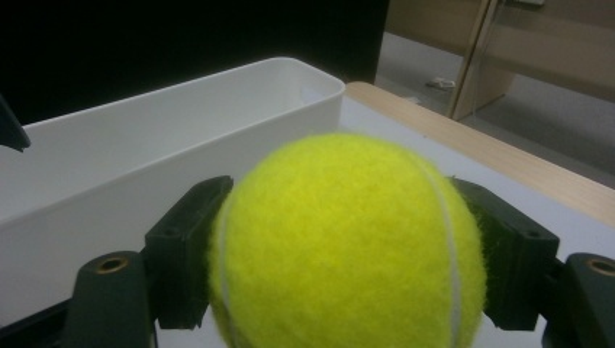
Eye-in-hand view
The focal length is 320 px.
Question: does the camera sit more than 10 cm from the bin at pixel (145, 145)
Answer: Yes

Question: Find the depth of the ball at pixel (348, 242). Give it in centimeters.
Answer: 5.2 cm or so.

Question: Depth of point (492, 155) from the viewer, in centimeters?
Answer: Its depth is about 38.2 cm.

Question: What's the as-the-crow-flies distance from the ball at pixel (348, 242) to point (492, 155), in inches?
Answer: Best guess: 15.7 in.

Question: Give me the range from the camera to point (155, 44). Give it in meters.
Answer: Point (155, 44) sits about 0.844 m away.

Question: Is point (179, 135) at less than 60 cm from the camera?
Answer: Yes

